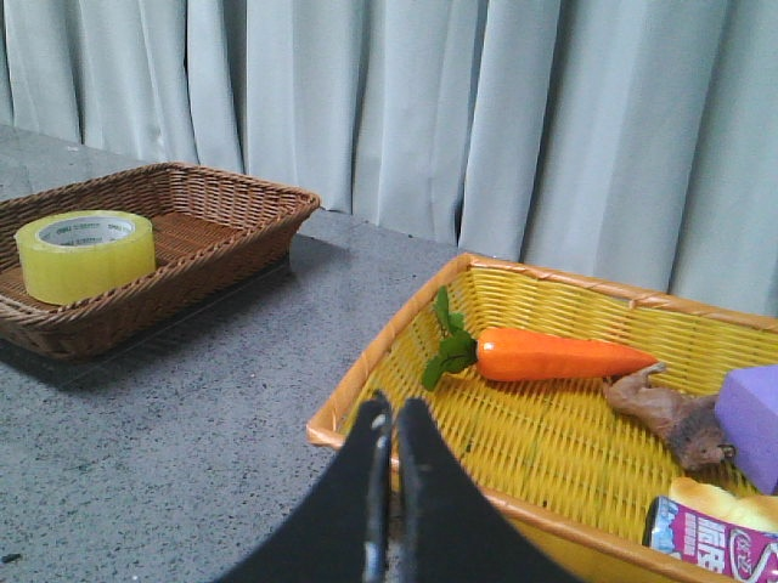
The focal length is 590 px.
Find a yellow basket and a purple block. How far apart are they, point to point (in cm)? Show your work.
Yellow basket: at (574, 470), depth ≈ 38.8 cm
Purple block: at (747, 406), depth ≈ 38.4 cm
Offset across the image ≈ 11.7 cm
Depth offset = 38.8 - 38.4 = 0.4 cm
Distance = √(offset across the image² + depth offset²) = √(11.7² + 0.4²) = 11.7 cm
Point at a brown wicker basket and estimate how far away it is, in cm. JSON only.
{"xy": [223, 224], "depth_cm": 71.0}
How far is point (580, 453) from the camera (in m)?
0.404
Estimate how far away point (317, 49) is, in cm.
73.5
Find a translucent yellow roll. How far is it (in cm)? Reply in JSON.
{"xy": [82, 254], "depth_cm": 49.7}
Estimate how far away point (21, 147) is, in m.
0.981
